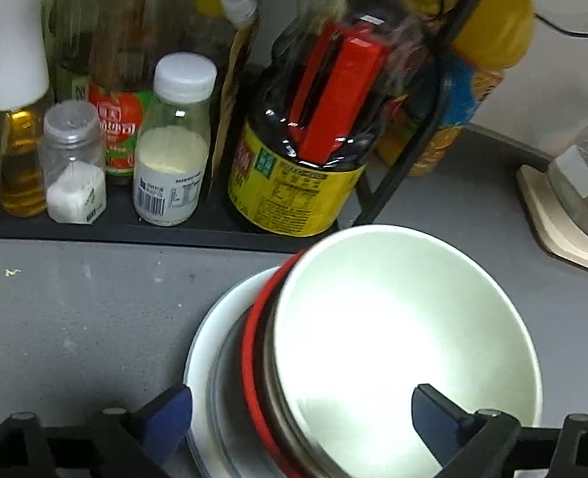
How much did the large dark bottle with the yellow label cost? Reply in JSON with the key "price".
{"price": "can't tell from the photo"}
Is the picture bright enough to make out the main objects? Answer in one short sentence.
Yes, it is bright enough to make out the main objects.
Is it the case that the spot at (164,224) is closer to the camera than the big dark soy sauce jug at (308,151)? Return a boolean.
false
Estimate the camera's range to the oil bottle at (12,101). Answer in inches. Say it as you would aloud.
nine inches
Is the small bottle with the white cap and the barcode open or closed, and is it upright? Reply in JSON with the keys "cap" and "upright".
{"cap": "closed", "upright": true}
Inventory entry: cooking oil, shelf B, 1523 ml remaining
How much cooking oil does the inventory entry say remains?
1523 ml
